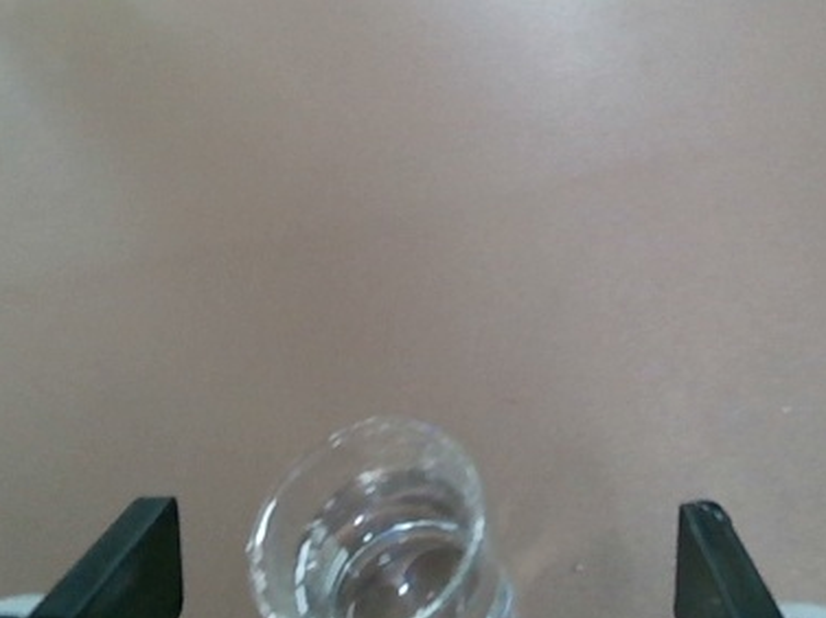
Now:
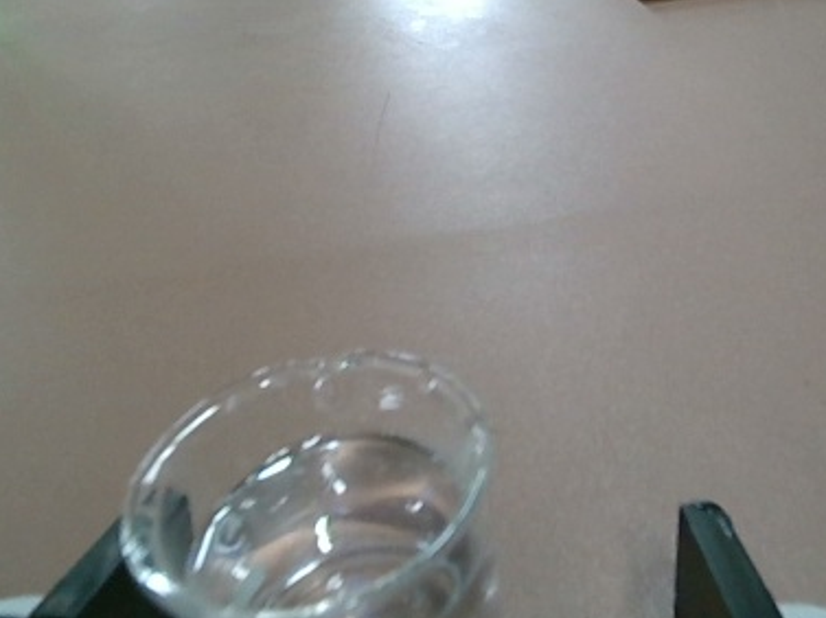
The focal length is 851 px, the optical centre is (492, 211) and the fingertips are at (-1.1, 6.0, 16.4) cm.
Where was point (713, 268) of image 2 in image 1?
[720, 233]
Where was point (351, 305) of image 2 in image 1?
[404, 274]
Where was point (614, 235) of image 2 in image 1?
[634, 195]
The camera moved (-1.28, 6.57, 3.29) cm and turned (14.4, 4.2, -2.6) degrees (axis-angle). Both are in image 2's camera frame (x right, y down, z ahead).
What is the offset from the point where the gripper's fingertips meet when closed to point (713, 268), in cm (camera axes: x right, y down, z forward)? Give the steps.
Same point in image 1: (720, 233)
Lens distortion: small
Corrected for the turn = (720, 233) rotated by (-14.4, -4.2, 2.6) degrees = (656, 460)
Disparity in y = 460 - 268 = 192 px
Pixels from centre = 460 - 211 = 249 px
Depth = (focal length × move down - pixels from centre × move ahead) / disparity = (851 × 6.57 - 249 × 3.29) / 192 = (5591.07 - 819.21) / 192 = 4771.86 / 192 = 24.9 cm
Right of the camera = (x - centre x) × depth / focal length = (713 - 492) × 24.9 / 851 = 6.5 cm
Down from the camera = (y - centre y) × depth / focal length = (268 - 211) × 24.9 / 851 = 1.7 cm
From the fingertips = (right, down, depth) - fingertips = (6.5, 1.7, 24.9) - (-1.1, 6.0, 16.4) = (7.6, -4.3, 8.5) cm
Is that point where the fingertips would close? no
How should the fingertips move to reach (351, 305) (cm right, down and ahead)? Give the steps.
Same point in image 1: (404, 274)
Lens distortion: small
Corrected for the turn = (404, 274) rotated by (-14.4, -4.2, 2.6) degrees = (326, 494)
Disparity in y = 494 - 305 = 189 px
Pixels from centre = 494 - 211 = 283 px
Depth = (focal length × move down - pixels from centre × move ahead) / disparity = (851 × 6.57 - 283 × 3.29) / 189 = (5591.07 - 931.07) / 189 = 4660 / 189 = 24.7 cm
Right of the camera = (x - centre x) × depth / focal length = (351 - 492) × 24.7 / 851 = -4.1 cm
Down from the camera = (y - centre y) × depth / focal length = (305 - 211) × 24.7 / 851 = 2.7 cm
From the fingertips = (right, down, depth) - fingertips = (-4.1, 2.7, 24.7) - (-1.1, 6.0, 16.4) = (-3.0, -3.3, 8.3) cm
Is that point where the fingertips would close? no
